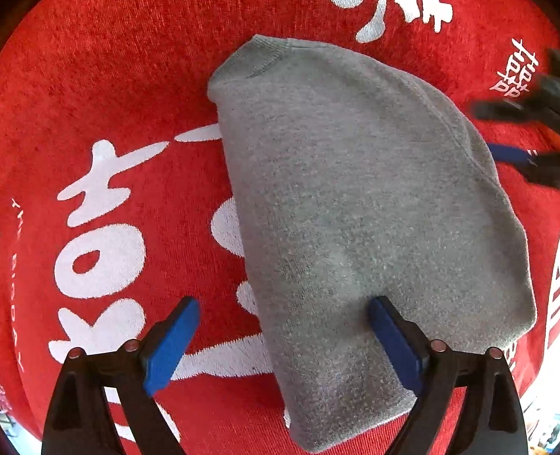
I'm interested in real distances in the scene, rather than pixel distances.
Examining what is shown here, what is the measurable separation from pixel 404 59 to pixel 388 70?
0.077 meters

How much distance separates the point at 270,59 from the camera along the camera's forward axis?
0.155 metres

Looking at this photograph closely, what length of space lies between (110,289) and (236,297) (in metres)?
0.108

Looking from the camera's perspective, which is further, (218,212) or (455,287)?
(218,212)

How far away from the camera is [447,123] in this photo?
0.124 metres

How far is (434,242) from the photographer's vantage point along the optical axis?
0.337ft

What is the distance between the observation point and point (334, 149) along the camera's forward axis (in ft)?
0.393

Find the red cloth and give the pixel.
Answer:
[98, 94]

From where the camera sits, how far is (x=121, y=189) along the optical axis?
17.5 cm

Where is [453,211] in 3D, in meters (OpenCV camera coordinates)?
(0.105, -0.011, 0.108)

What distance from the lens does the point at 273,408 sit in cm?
11.1

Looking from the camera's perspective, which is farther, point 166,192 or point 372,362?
point 166,192

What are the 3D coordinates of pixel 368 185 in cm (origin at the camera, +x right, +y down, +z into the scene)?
(4.7, -2.2, 11.2)

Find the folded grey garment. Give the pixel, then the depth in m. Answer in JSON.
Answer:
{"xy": [356, 212], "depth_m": 0.107}

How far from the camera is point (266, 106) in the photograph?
0.134 m

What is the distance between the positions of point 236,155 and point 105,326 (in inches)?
6.54

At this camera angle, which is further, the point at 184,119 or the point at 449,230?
the point at 184,119

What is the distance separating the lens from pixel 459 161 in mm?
116

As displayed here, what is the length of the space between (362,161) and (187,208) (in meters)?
0.127
